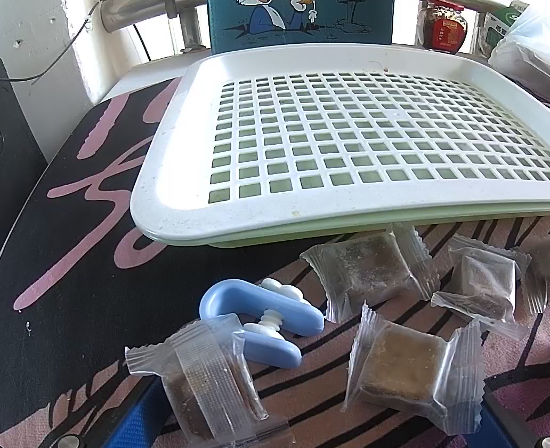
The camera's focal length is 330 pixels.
Q1. What's nearer the camera in this picture, point column 188, row 403 or point column 60, row 376?
A1. point column 188, row 403

Q2. Quick one: depth of point column 333, row 87?
A2. 0.266m

Q3. I want to know how far point column 69, row 372 is from the camera.
A3. 0.112m

Q4. Range to point column 526, row 416?
A4. 0.080m

Q5. What distance separates point column 329, row 352 from the camera?
A5. 0.112m

Q6. Estimate how far from the lens point column 406, row 371 is.
A6. 0.086m

Q7. How far from point column 406, row 371 is point column 333, row 87?
A7. 0.244m

